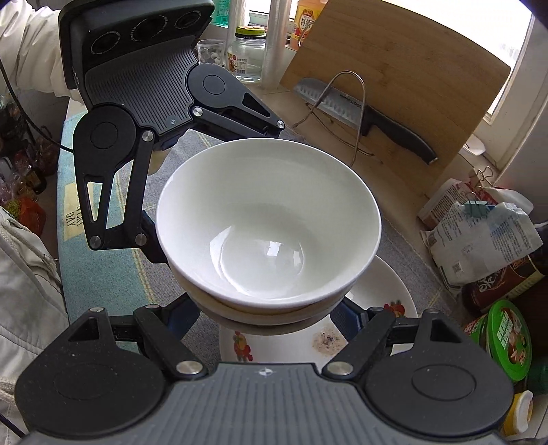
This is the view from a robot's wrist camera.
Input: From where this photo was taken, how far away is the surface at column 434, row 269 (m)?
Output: 0.296 meters.
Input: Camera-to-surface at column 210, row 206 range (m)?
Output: 0.140 meters.
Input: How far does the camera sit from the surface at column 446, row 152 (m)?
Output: 0.265 meters.
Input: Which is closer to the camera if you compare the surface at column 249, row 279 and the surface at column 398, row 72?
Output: The surface at column 249, row 279.
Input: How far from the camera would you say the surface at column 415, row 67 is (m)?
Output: 0.265 meters.
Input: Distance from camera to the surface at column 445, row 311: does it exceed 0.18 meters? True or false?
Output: True.
